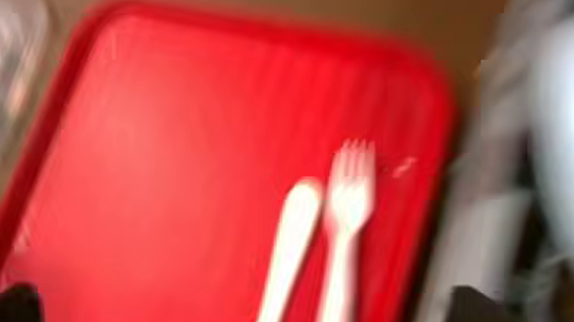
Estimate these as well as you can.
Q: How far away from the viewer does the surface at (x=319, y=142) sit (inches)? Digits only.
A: 12.4
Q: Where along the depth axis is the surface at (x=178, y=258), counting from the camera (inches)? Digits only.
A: 12.6
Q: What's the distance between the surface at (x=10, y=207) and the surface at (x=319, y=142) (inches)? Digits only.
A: 9.3
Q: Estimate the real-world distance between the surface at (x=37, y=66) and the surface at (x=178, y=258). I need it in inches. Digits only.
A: 7.8
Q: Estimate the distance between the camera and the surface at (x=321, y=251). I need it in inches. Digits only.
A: 11.9
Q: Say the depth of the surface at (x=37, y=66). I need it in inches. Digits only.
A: 14.3
